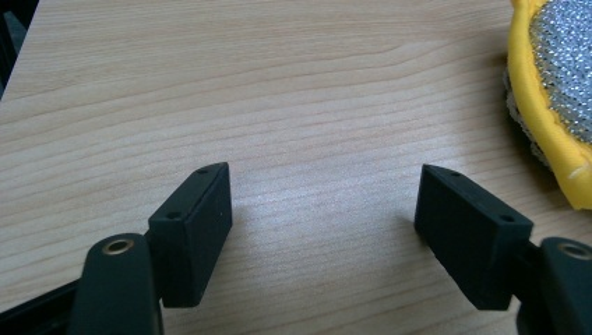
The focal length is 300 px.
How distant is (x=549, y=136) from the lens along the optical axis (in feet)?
0.335

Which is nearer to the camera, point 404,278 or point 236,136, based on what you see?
point 404,278

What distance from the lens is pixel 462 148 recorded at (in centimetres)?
12.5

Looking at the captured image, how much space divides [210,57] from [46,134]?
0.078 meters

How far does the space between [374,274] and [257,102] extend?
0.281ft

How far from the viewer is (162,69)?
145 millimetres

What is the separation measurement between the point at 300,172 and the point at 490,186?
7.4 centimetres

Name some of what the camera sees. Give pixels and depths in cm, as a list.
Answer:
- scrubber [557, 90]: 10.5 cm

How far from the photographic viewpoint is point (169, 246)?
0.063 metres

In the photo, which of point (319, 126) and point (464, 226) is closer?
point (464, 226)

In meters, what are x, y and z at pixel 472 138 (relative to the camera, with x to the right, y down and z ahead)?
(0.075, -0.012, 0.128)

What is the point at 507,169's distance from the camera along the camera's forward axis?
121mm

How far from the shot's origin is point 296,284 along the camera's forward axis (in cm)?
10.0

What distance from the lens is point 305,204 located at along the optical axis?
11.4cm

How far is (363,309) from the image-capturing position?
96 millimetres

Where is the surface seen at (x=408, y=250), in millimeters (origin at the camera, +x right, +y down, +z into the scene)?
(39, 29, 105)

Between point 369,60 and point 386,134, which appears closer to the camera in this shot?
point 386,134

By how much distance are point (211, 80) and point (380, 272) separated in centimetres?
11.0
